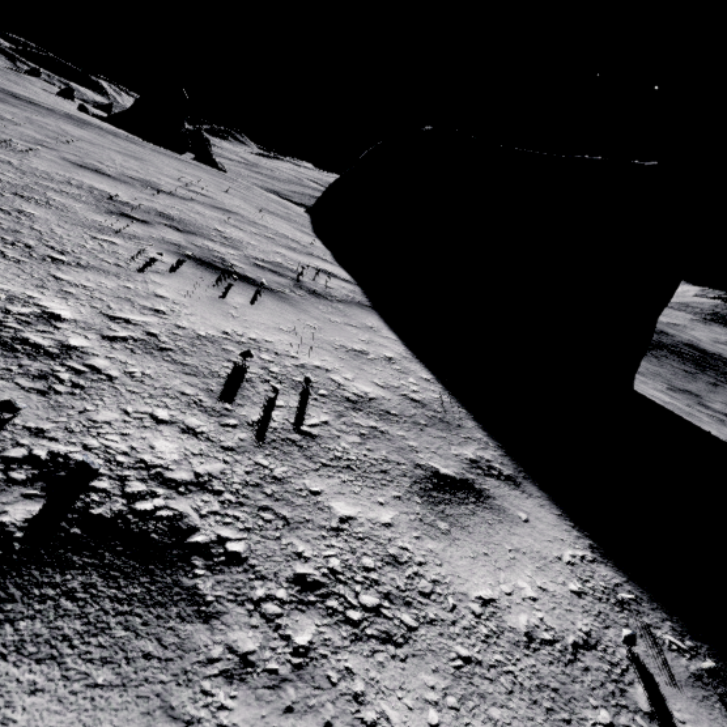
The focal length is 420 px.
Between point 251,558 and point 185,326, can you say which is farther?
point 185,326

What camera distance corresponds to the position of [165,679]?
0.78 meters

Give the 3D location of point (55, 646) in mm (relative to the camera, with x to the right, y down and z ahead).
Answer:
(-563, 518, 755)

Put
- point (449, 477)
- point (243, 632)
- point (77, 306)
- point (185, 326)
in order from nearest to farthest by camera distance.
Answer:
point (243, 632), point (449, 477), point (77, 306), point (185, 326)

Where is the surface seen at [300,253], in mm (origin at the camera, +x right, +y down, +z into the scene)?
(-914, -1585, 6030)

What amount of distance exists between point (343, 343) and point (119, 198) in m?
3.59

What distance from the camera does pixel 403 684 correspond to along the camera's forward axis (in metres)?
0.94

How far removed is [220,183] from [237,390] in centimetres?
1108

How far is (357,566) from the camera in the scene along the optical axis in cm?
120

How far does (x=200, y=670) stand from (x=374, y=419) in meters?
1.41

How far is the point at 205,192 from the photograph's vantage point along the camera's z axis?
822cm

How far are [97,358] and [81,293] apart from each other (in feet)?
2.44

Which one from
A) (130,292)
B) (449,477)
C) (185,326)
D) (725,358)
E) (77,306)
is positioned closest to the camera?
(449,477)

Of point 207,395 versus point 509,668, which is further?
point 207,395

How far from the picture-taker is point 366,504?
148 cm

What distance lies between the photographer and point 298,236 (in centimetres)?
793

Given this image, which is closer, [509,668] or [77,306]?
[509,668]

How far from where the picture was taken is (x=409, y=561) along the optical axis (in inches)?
51.4

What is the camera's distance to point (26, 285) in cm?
201

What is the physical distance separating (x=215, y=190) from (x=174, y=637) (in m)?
10.3

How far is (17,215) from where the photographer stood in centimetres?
299

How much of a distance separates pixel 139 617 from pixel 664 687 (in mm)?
1485

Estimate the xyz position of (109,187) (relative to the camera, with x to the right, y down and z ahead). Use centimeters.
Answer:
(-313, -216, 514)
